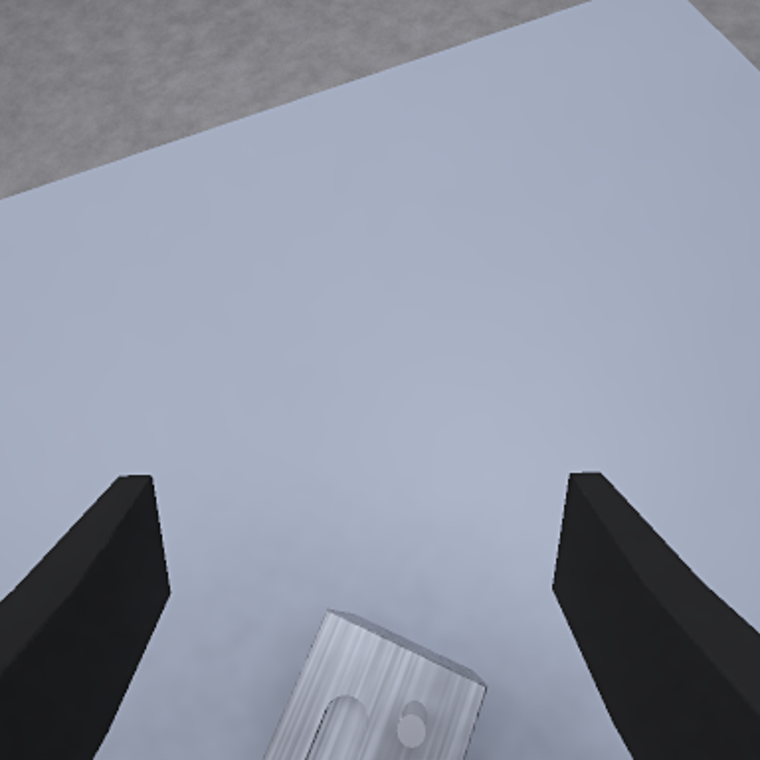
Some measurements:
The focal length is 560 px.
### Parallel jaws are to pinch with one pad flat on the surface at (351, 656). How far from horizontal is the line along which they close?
approx. 90°

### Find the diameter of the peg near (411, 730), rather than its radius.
approx. 0.6 cm

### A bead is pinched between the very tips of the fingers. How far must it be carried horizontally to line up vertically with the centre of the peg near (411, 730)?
approx. 3.3 cm

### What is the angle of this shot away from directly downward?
approx. 25°

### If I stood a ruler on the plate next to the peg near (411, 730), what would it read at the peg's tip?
approx. 2.3 cm

